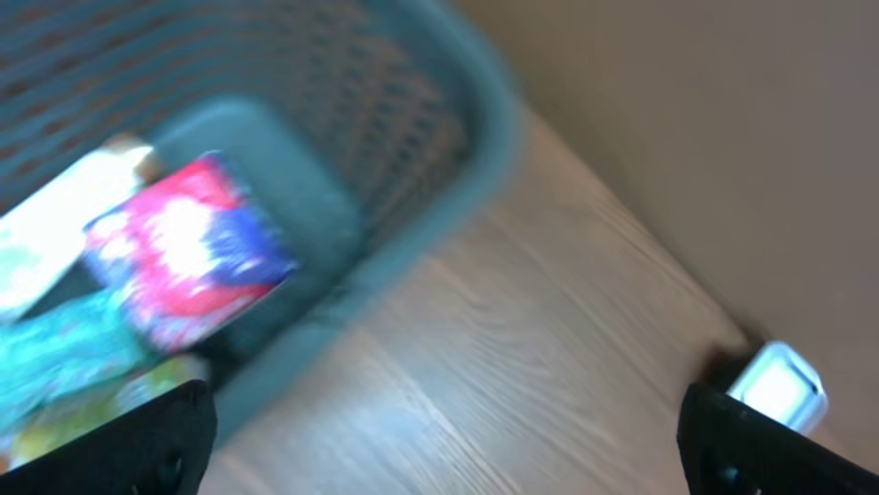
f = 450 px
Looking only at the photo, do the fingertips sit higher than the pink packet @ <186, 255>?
No
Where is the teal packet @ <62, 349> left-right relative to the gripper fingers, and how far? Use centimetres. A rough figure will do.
left by 30
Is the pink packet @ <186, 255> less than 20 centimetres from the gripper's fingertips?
No
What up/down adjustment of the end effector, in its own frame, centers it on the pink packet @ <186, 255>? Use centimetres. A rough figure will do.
down by 9
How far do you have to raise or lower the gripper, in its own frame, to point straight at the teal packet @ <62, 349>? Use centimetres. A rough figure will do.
down by 15
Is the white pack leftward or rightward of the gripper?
left
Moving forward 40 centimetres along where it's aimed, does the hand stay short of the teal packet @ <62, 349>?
No
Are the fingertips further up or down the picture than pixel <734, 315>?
Down
